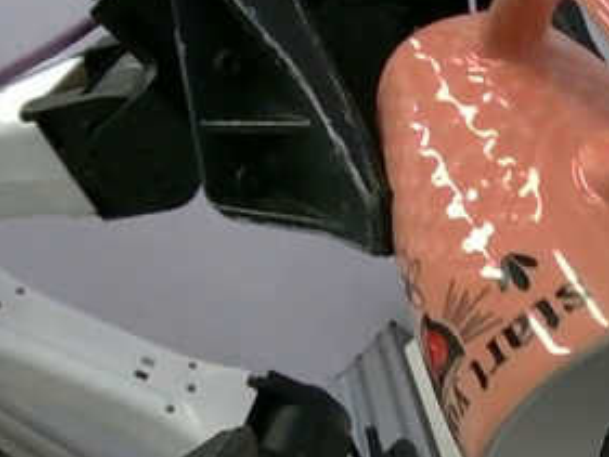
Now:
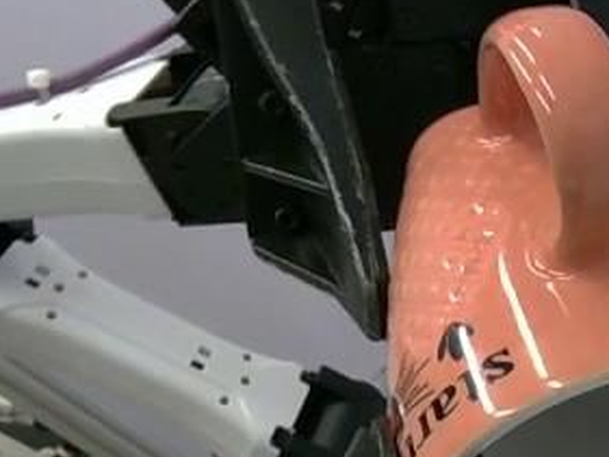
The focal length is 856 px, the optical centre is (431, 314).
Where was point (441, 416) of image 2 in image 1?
moved
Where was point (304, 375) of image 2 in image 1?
[251, 380]
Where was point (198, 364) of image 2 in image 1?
[142, 374]
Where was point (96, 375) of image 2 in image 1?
[40, 387]
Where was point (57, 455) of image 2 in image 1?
out of view
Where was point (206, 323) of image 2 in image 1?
[156, 335]
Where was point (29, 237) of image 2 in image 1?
out of view
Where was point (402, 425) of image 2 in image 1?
moved
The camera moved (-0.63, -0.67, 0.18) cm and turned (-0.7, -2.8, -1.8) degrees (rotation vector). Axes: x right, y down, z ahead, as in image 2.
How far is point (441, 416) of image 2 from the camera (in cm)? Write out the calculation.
Match in image 1: it moved, so can't triangulate
Depth by eye ≈ 12.1 cm
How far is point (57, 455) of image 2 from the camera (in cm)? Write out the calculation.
Match in image 1: out of view, so can't triangulate
Depth by eye ≈ 152.5 cm
